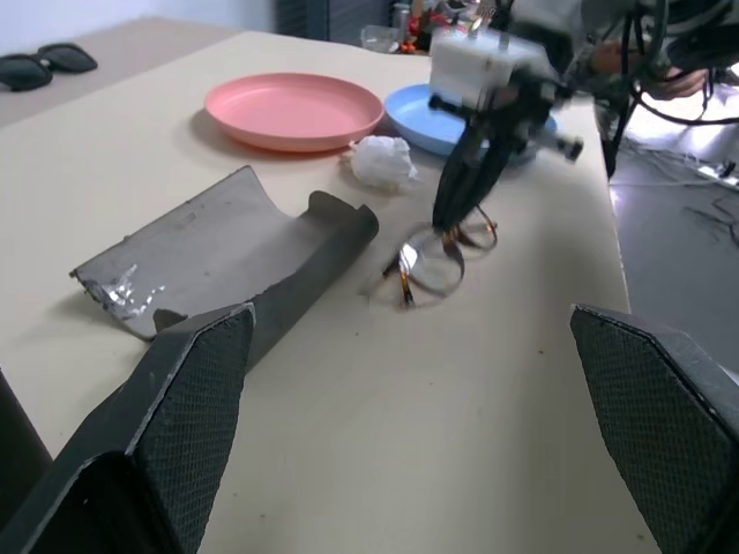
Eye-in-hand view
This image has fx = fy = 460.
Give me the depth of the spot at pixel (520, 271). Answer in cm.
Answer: Close to 32.1 cm.
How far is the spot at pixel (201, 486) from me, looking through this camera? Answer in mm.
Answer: The camera is 71 mm from the spot at pixel (201, 486).
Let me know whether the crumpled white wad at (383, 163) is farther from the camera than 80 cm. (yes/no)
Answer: no
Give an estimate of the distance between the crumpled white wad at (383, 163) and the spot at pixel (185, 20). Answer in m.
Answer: Roughly 0.758 m.
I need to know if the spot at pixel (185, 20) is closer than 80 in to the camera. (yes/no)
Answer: yes
